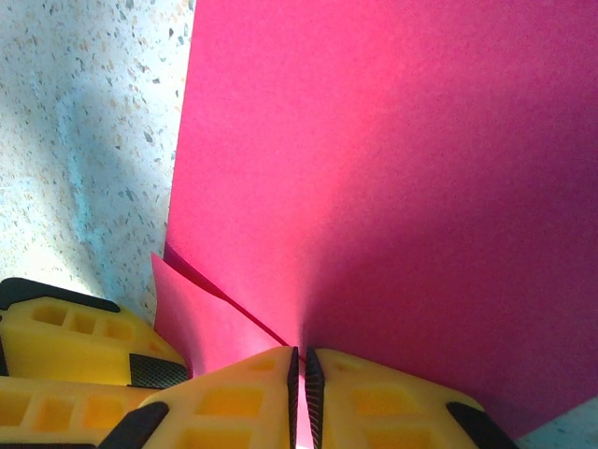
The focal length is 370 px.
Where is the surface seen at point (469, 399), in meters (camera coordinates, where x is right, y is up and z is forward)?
(0.030, -0.030, 0.064)

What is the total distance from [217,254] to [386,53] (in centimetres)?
6.7

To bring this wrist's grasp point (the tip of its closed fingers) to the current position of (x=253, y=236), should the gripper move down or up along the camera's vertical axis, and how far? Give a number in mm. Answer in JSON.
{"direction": "up", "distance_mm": 33}

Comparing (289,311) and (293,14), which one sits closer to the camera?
(293,14)

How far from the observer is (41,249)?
0.685ft

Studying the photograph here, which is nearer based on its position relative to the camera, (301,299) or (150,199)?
(301,299)

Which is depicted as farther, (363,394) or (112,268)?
(112,268)

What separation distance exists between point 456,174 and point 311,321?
0.157ft

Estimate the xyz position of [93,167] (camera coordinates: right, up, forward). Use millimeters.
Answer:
(-78, 23, 137)

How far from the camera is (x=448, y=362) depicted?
0.069 metres

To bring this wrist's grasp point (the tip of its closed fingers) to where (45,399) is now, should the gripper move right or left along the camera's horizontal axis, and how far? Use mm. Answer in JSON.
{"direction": "left", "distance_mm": 69}

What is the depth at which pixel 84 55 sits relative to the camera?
0.118 meters

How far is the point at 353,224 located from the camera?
0.238ft

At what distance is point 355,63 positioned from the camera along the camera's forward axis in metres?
0.063

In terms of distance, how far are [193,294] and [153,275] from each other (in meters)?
0.025

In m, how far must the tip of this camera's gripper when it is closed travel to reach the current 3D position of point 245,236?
0.036

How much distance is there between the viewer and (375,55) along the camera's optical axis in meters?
0.061

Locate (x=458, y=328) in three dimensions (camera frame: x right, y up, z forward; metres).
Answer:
(0.028, -0.018, 0.066)

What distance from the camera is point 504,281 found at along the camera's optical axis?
0.192ft

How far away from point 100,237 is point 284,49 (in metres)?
0.120

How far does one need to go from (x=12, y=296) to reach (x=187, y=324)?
0.193 ft

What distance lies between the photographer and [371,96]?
63 mm

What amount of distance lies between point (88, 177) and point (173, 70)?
0.074 m

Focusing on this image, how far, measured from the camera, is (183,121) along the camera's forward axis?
96 millimetres

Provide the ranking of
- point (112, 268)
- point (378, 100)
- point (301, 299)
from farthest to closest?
point (112, 268) > point (301, 299) > point (378, 100)

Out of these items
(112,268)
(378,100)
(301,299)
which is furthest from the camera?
(112,268)

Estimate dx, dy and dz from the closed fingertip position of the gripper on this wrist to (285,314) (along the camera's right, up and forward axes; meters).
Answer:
(-0.005, 0.013, -0.001)
